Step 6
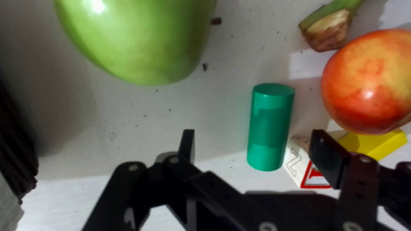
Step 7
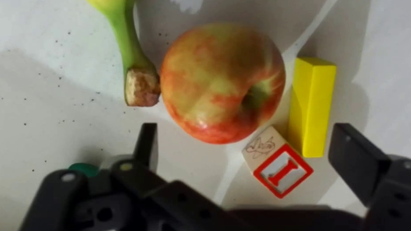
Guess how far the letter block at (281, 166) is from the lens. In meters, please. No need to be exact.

0.21 metres

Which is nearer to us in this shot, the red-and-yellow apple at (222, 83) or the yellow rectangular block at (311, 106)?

the red-and-yellow apple

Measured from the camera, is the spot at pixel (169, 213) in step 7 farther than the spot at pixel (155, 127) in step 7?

no

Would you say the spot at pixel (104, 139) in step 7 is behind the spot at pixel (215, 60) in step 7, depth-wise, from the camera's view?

yes

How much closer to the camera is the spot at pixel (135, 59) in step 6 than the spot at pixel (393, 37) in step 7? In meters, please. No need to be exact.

0.12 metres

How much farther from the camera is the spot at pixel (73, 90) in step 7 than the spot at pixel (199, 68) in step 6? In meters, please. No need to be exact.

0.04 metres

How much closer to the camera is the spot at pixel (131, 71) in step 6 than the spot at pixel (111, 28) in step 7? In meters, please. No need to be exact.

0.08 metres

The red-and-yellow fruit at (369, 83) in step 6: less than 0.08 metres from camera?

no

